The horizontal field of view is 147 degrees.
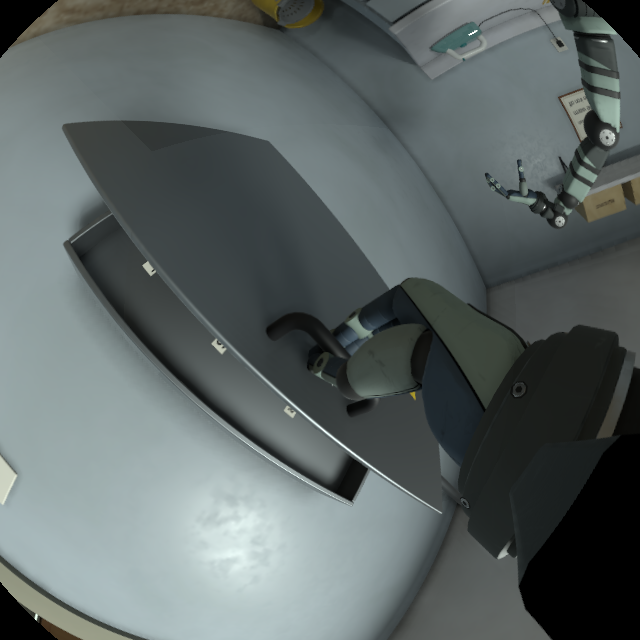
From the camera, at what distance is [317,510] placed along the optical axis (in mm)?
356

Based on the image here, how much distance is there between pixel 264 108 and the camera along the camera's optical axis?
515 mm

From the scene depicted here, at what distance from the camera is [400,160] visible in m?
1.057

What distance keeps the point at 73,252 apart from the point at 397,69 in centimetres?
167.2

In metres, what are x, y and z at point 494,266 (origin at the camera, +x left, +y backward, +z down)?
(-1.212, -1.410, -0.371)

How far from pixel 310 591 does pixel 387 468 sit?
0.444 m

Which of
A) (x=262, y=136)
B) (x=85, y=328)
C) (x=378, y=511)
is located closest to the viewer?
(x=85, y=328)

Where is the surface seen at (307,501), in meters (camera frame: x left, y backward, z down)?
(0.022, -0.350, 0.313)

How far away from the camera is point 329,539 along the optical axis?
1.147ft

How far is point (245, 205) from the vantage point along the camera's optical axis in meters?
0.190

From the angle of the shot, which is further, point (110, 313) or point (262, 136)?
point (262, 136)

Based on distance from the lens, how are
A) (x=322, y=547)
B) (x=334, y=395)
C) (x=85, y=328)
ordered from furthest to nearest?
(x=322, y=547) > (x=85, y=328) > (x=334, y=395)

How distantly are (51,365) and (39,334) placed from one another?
0.044 meters

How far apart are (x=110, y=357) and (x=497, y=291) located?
76.73 inches

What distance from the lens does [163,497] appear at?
222mm

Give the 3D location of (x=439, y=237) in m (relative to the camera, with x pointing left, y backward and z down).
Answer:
(-0.575, -1.061, -0.397)

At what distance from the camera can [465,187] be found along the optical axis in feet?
3.893

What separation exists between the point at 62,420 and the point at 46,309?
0.461ft

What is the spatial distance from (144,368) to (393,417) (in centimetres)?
29.8

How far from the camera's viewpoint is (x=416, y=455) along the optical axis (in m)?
0.222

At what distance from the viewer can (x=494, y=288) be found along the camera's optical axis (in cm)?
148.3

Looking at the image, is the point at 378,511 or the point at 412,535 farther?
the point at 412,535

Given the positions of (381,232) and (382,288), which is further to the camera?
(381,232)
